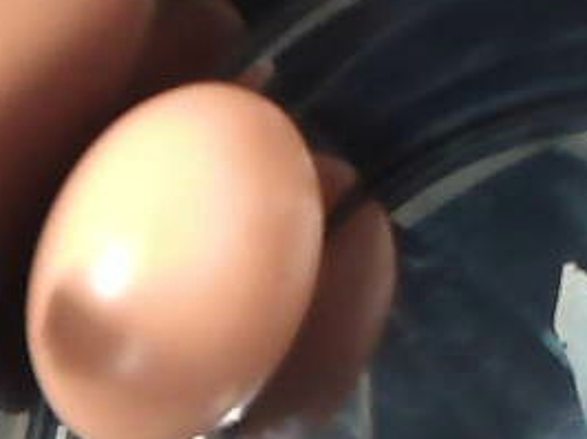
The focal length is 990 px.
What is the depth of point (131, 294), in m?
0.129
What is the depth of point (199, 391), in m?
0.129
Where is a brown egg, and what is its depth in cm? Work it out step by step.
Location: (173, 279)
Endpoints: (51, 212), (298, 324)
Apparent span = sqrt((298 - 51)^2 + (324 - 212)^2) = 271 px
Actual span ≈ 3.8 cm
Depth = focal length * actual span / apparent span = 990 * 3.8 / 271 = 13.9 cm
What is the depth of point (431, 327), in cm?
19.4
